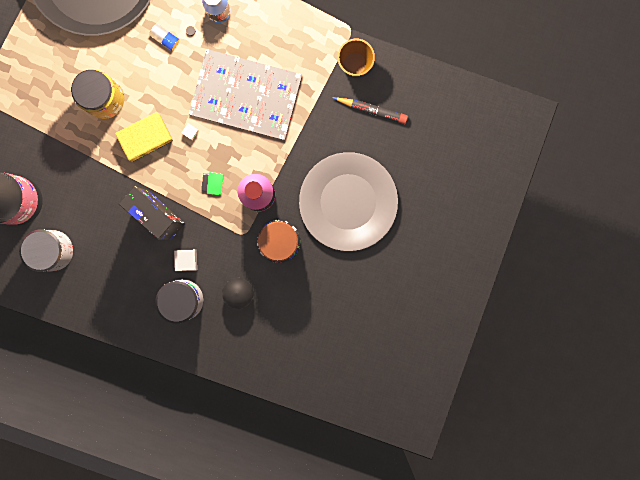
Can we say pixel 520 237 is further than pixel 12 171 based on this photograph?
Yes

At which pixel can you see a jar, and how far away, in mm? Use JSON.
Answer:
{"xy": [97, 94], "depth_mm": 2174}

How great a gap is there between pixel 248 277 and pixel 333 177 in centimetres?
23.9

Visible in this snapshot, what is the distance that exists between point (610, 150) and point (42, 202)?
138.4 cm

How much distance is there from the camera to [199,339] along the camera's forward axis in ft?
7.58

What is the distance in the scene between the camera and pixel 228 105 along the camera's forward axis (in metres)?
2.30

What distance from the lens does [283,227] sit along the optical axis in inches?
86.61

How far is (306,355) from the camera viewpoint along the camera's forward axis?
2310 mm

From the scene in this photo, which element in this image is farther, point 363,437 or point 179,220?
point 363,437

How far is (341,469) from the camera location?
2321 millimetres

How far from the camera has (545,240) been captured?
9.841ft

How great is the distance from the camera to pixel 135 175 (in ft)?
7.58

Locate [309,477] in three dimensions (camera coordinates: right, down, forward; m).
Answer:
(-0.018, 0.398, 2.126)

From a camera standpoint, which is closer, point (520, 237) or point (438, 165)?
point (438, 165)

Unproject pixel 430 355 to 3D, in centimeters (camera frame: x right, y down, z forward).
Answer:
(20.1, 21.0, 231.0)

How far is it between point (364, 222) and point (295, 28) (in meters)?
0.38

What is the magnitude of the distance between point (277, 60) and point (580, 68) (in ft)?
3.22

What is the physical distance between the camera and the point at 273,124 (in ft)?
7.55
